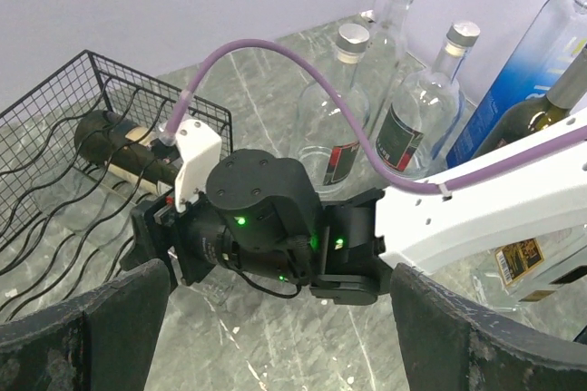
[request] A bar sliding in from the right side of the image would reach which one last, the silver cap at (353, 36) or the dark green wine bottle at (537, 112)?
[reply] the silver cap
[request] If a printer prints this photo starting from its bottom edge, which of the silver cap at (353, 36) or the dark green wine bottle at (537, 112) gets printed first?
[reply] the dark green wine bottle
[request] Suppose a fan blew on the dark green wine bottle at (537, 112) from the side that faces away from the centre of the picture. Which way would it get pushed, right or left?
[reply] left
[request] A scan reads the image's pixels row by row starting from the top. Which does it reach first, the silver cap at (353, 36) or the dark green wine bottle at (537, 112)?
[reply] the silver cap
